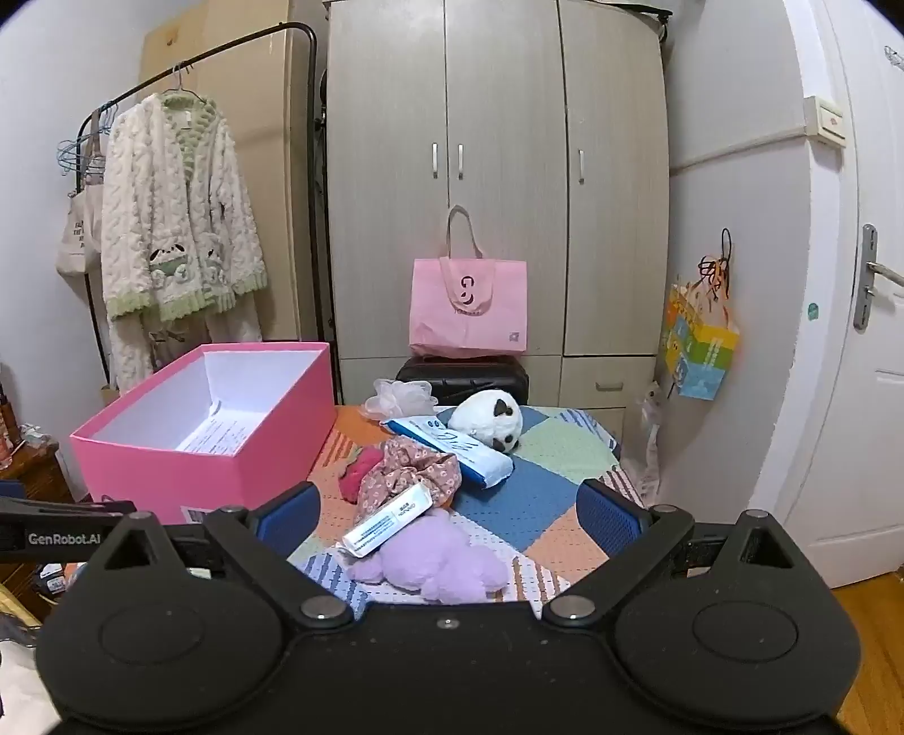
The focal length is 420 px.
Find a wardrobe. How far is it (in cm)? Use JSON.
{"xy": [525, 113], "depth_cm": 100.6}
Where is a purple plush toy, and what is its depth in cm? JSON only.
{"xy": [431, 557], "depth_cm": 30.0}
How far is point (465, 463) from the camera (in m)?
0.402
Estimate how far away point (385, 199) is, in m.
1.110
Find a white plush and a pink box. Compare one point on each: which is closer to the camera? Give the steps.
White plush: at (487, 417), depth ≈ 46.3 cm
Pink box: at (230, 424), depth ≈ 54.5 cm
Comparison: 46.3 < 54.5
Answer: white plush
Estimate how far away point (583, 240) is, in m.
1.155
